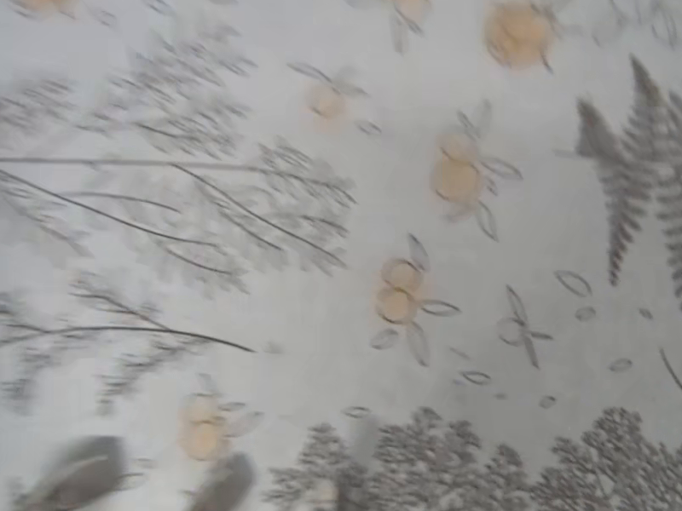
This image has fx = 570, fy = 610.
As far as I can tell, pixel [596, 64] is 0.163 meters from the camera.
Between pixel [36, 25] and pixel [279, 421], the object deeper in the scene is pixel [36, 25].
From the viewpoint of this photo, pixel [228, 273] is 0.160 meters away.
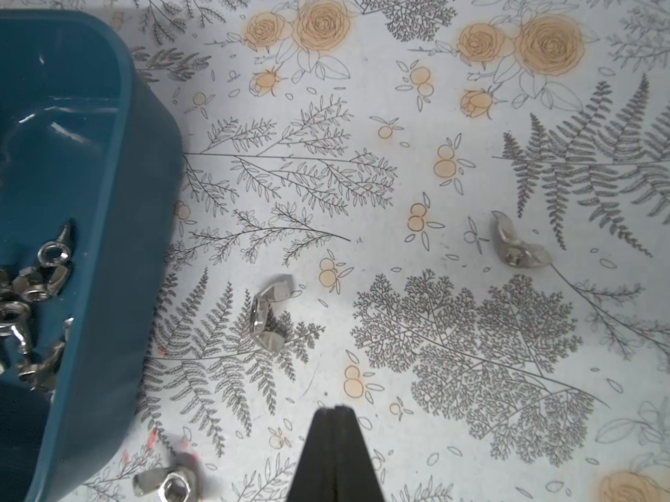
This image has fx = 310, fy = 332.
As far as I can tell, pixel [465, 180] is 0.187 meters from the camera.
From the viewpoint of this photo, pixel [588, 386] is 0.164 meters away.
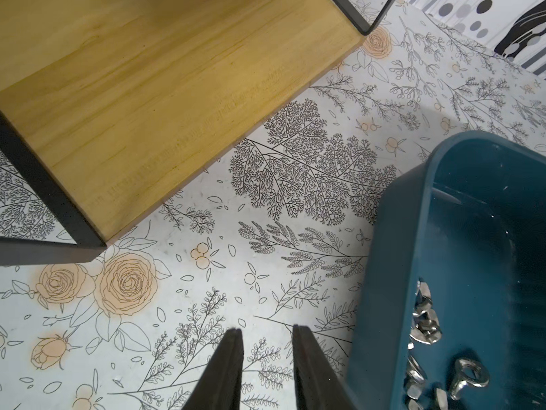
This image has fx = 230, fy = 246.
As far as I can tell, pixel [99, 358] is 0.141 meters from the camera.
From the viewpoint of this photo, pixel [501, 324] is 0.209 meters away.
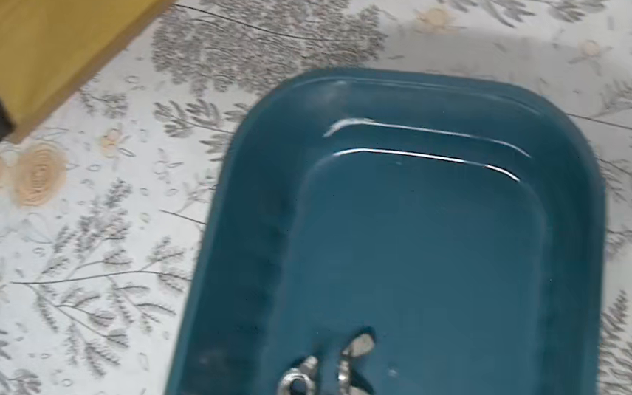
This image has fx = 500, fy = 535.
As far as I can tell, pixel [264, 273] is 0.268 meters from the camera.
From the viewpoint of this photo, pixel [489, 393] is 0.234 meters away.
